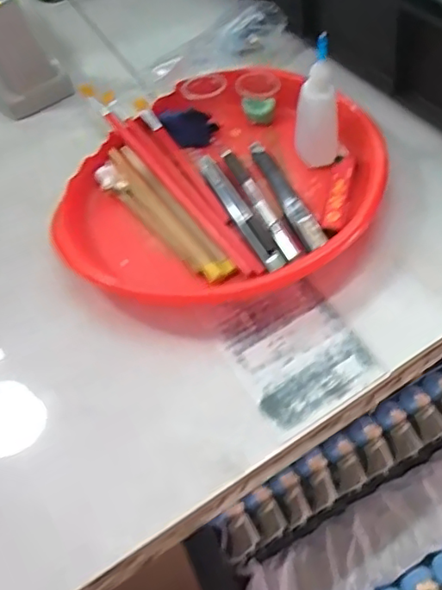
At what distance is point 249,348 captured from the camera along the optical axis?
0.381 m

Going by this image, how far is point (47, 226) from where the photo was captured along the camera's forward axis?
466mm

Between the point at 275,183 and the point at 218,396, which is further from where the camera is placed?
the point at 275,183

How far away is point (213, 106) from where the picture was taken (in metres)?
0.493

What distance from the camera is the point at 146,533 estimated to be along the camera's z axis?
0.326 meters

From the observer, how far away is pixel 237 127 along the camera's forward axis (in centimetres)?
50.0

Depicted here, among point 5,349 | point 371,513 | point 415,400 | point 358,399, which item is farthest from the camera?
point 415,400

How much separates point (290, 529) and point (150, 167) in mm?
321

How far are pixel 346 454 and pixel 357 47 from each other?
0.364 m

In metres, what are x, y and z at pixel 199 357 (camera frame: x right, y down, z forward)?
(-0.011, 0.039, 0.383)

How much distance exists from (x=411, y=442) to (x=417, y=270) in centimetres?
18.8

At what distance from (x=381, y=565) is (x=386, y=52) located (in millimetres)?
416

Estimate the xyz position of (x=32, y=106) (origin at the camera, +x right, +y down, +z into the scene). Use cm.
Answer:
(-17.5, -18.2, 56.9)

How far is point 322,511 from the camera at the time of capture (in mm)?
490

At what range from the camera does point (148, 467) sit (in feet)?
1.139

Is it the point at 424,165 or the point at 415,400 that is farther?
the point at 415,400

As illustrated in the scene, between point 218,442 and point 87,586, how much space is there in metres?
0.094

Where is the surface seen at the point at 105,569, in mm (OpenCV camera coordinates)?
(-56, 141, 324)

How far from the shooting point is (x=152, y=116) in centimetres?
51.5

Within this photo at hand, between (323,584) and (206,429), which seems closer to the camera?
(206,429)

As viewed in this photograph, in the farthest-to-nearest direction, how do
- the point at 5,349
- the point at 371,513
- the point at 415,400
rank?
the point at 415,400 → the point at 371,513 → the point at 5,349

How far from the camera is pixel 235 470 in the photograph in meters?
0.333

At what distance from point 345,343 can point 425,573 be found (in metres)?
0.217
